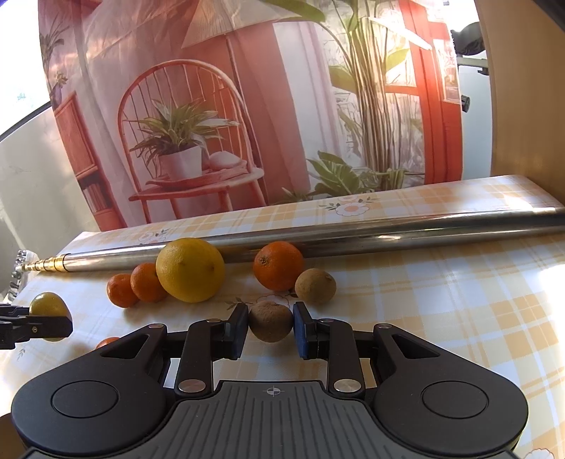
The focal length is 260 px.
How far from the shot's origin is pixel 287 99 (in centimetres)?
52.2

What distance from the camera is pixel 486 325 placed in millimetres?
123

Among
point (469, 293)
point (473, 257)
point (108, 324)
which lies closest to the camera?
point (469, 293)

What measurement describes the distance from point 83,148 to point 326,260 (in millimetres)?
910

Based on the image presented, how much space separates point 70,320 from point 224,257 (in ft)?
0.52

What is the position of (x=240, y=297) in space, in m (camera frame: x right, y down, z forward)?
(-0.025, 0.041, 0.213)

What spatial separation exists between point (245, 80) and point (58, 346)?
1.969 ft

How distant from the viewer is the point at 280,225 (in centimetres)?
30.3

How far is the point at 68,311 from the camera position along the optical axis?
0.603ft

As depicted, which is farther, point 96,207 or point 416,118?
point 96,207

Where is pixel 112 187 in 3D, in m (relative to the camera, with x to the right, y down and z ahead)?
(-0.540, -0.203, 0.770)

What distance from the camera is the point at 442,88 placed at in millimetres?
401

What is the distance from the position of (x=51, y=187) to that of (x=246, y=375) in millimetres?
1319

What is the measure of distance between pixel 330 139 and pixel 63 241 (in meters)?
1.28

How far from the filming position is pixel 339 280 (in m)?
0.20

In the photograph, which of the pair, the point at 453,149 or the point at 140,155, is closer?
the point at 453,149

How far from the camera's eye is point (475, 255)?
175 mm

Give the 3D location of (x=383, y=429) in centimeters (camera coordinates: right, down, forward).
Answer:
(2.4, 3.8, 4.2)

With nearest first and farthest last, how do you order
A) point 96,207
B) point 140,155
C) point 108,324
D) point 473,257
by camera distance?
point 473,257
point 108,324
point 140,155
point 96,207

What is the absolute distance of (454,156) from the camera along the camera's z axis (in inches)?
18.54

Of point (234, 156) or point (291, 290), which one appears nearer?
point (291, 290)

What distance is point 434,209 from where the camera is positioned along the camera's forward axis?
0.830 feet

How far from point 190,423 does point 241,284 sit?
0.18m
